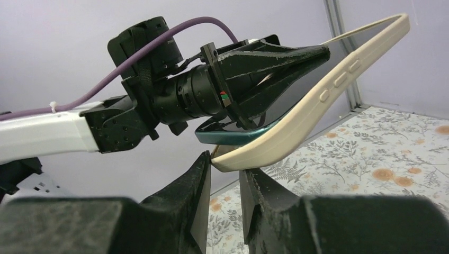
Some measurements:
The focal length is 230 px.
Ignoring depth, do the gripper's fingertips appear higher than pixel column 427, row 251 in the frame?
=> yes
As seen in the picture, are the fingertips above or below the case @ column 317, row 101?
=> below
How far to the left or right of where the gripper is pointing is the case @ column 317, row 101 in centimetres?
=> 4.5 right
